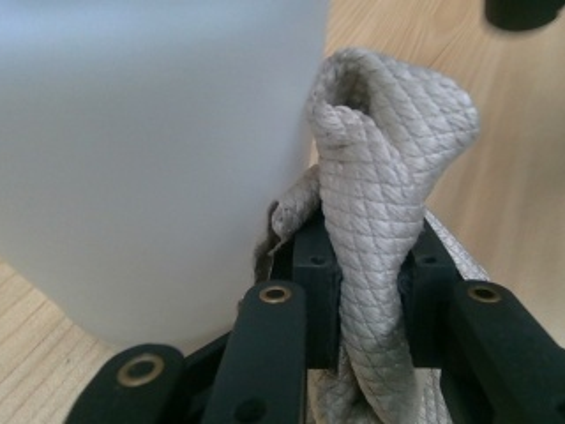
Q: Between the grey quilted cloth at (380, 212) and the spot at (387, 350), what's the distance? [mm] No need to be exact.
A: approx. 29 millimeters
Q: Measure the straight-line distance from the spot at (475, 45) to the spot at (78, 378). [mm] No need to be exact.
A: approx. 297 millimeters
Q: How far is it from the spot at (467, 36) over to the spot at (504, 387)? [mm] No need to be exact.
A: approx. 285 millimeters
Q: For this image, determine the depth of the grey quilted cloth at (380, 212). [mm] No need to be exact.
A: approx. 75 millimeters
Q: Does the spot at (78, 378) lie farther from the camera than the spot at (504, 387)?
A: yep
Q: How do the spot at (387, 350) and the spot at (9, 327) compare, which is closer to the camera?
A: the spot at (387, 350)
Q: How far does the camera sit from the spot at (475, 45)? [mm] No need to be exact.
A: approx. 259 millimeters
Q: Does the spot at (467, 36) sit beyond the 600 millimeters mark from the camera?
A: nope
